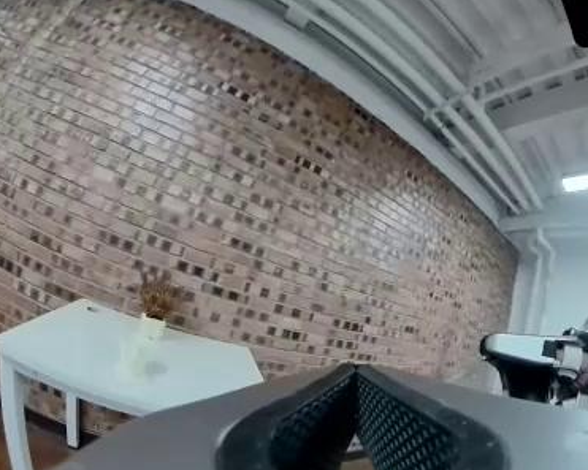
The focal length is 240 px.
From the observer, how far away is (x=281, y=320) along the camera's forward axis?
3.971 feet

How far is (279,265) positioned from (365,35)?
1368mm

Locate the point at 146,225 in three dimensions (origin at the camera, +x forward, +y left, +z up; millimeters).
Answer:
(1039, 662, 49)

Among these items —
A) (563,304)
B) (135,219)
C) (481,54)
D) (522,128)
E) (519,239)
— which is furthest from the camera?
(519,239)

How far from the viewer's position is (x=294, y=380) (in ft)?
0.30

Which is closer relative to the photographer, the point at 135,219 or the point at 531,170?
the point at 135,219

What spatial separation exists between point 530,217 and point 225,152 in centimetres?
291.2

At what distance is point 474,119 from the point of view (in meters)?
1.38

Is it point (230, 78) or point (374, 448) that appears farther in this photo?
point (230, 78)

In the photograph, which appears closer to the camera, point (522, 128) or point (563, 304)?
point (522, 128)

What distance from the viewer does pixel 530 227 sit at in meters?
1.78

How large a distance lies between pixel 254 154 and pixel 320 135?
0.42m

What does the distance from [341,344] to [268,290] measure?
556mm

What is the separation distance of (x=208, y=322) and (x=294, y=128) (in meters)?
1.10

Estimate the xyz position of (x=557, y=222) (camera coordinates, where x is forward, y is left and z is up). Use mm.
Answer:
(1511, -2596, 196)

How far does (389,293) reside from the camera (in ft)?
4.78

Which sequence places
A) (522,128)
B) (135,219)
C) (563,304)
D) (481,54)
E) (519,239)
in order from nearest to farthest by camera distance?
(135,219) < (481,54) < (522,128) < (563,304) < (519,239)

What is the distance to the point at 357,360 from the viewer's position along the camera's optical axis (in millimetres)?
1336

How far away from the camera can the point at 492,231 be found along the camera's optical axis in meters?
2.03

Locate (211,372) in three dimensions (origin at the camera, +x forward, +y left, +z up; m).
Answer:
(0.760, 0.304, -0.467)

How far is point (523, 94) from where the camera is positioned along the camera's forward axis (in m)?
1.20

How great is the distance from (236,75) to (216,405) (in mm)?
1508

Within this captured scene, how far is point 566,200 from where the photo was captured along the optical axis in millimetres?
1493
